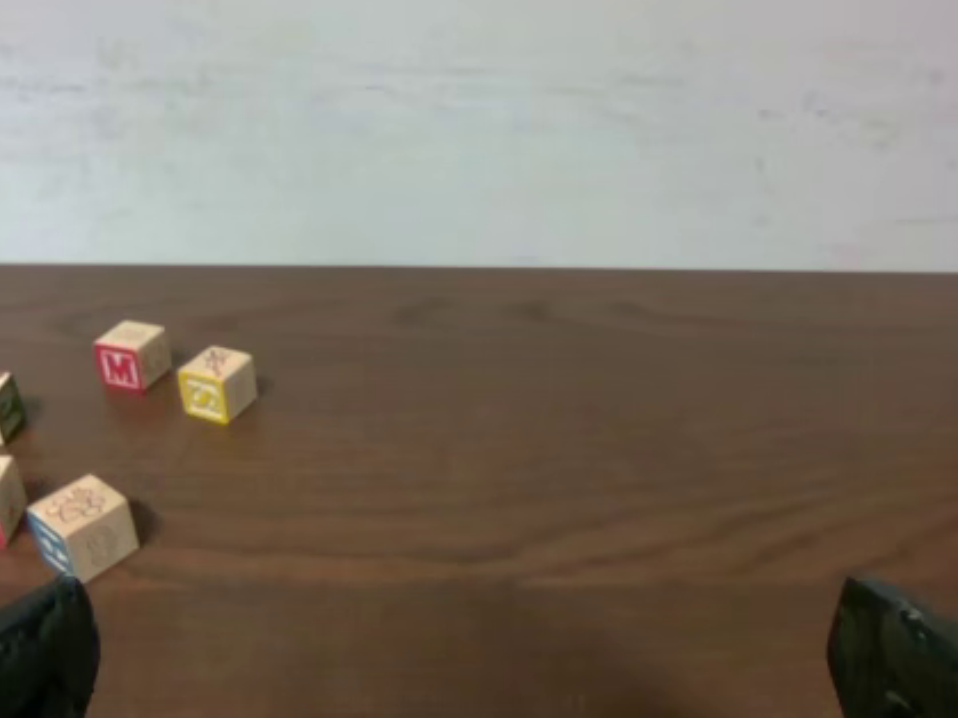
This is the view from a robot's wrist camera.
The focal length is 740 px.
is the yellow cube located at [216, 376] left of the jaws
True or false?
True
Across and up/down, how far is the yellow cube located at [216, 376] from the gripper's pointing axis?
13.1 cm left, 10.0 cm down
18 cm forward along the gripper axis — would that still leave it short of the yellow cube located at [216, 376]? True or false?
True
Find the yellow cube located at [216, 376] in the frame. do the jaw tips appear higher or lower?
Lower
